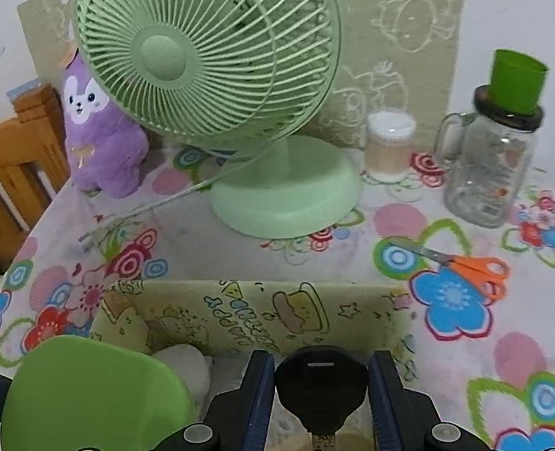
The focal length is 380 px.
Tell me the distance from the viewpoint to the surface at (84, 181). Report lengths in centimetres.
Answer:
About 47.0 centimeters.
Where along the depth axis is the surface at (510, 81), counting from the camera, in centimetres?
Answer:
About 26.8 centimeters.
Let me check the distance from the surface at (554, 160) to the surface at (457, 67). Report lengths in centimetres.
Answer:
About 21.8 centimeters.
